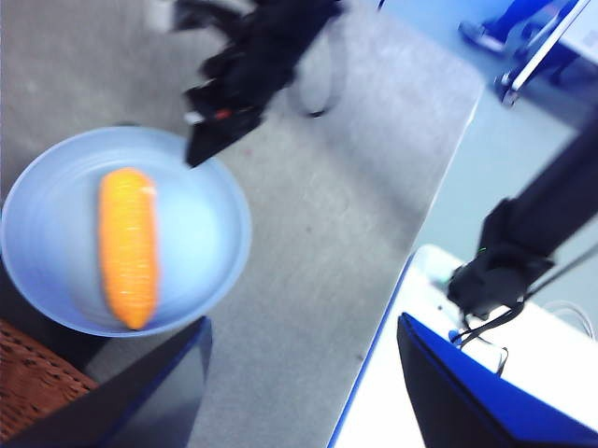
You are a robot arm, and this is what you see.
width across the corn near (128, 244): 5.5 cm.
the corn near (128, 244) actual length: 16.6 cm.
